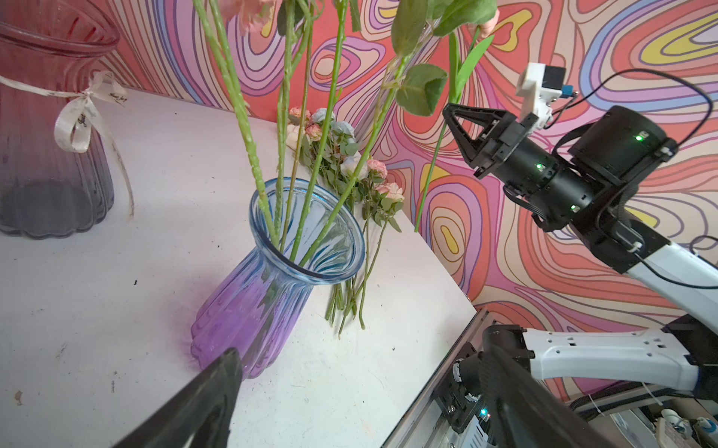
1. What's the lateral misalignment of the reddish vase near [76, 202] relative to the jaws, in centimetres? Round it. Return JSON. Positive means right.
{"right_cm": -30}
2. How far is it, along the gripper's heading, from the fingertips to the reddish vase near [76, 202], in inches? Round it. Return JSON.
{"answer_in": 7}
